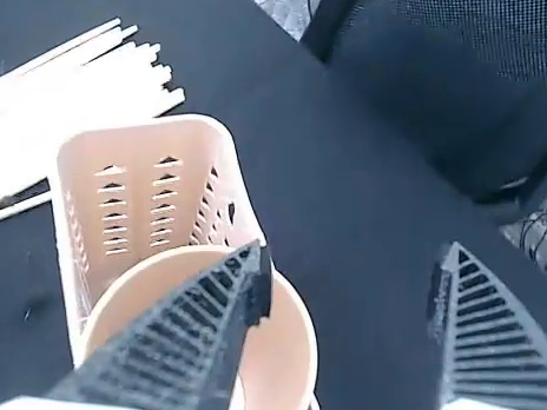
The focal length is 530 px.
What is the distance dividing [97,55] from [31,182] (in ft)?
0.390

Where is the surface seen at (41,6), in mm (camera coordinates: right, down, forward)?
(-189, -163, 441)

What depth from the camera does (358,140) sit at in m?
0.446

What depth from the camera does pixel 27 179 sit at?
1.235ft

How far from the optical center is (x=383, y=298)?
1.280ft

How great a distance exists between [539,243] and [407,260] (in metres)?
1.022

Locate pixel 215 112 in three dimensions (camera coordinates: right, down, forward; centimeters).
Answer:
(-4.7, -7.5, 43.0)

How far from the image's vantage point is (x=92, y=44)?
434 mm

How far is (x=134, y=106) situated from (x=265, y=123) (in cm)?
10.2

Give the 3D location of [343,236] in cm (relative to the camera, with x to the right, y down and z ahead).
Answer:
(5.3, 2.4, 40.5)

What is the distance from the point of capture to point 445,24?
53.5cm

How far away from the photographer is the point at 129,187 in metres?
0.274

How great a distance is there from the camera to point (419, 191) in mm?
436

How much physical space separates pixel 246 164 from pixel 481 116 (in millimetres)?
347

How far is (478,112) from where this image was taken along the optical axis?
0.620 meters

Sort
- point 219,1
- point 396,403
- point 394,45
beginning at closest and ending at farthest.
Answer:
1. point 396,403
2. point 219,1
3. point 394,45

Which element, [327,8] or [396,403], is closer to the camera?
[396,403]

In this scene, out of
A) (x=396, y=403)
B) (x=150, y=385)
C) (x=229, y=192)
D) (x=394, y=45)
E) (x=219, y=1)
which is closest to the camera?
(x=150, y=385)

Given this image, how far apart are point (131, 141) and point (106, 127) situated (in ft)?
0.047

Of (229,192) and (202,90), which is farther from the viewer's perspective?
(202,90)

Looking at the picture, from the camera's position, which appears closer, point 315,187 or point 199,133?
point 199,133

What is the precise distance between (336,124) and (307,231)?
0.104 meters

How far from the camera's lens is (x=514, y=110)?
1.954ft
